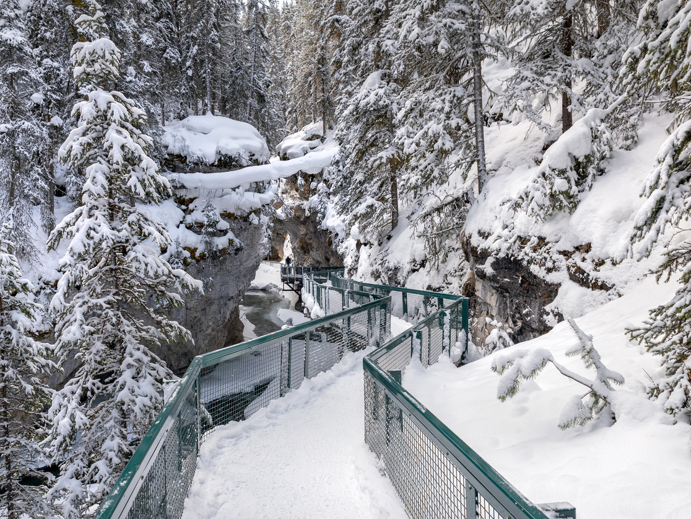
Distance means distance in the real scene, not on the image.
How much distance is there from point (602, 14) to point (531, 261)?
8.61 metres

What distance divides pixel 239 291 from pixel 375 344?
1745 cm

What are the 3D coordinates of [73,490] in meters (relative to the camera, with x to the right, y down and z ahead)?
(-4.58, 3.89, 6.24)

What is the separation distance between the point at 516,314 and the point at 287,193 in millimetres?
33084

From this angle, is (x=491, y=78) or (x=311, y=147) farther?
(x=311, y=147)

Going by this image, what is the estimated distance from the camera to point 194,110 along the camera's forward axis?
98.5ft

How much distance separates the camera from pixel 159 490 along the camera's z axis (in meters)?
2.66

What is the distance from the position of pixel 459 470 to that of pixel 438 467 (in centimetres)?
44

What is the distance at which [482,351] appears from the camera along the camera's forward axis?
12.1 metres

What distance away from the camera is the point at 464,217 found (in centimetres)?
1530

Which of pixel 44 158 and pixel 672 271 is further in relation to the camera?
pixel 44 158

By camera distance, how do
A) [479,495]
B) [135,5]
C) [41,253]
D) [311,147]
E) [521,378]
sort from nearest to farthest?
1. [479,495]
2. [521,378]
3. [41,253]
4. [135,5]
5. [311,147]

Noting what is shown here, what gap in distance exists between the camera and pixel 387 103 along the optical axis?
18.3 m

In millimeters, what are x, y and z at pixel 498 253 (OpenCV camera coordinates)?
(4717, -189, 11446)

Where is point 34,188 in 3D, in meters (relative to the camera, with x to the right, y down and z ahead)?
(-13.41, -3.04, 16.01)

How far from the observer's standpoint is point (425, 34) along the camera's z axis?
45.3ft

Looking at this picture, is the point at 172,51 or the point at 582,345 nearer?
the point at 582,345

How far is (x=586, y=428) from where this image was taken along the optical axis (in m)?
3.64

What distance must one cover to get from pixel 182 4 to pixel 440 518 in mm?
34872

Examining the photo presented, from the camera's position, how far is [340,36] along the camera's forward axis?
2827cm

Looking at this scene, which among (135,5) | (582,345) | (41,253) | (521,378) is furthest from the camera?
(135,5)

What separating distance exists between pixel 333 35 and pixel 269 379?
29348 mm

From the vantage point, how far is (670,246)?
680 centimetres
